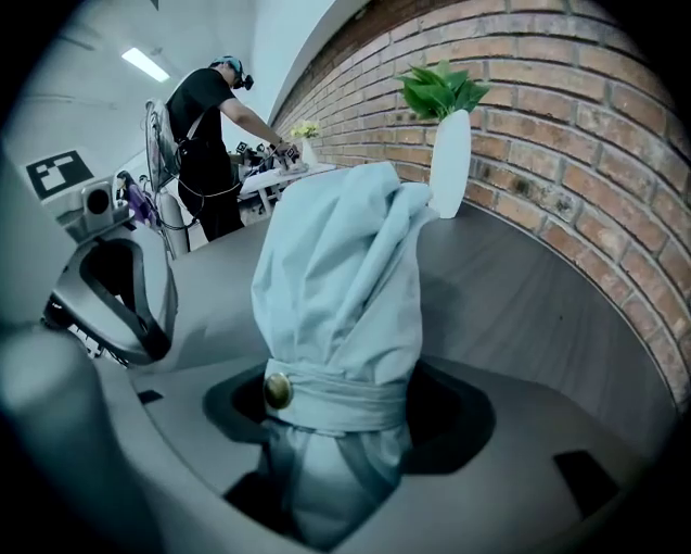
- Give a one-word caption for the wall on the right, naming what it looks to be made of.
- Brick
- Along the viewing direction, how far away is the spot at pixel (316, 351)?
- Approx. 2.5 inches
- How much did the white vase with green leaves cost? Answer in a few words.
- Can't tell from the photo
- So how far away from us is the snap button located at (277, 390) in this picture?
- Approx. 2.4 inches
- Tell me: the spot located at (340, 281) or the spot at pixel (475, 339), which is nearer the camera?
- The spot located at (340, 281)
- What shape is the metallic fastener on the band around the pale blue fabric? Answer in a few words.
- Round or slightly oval
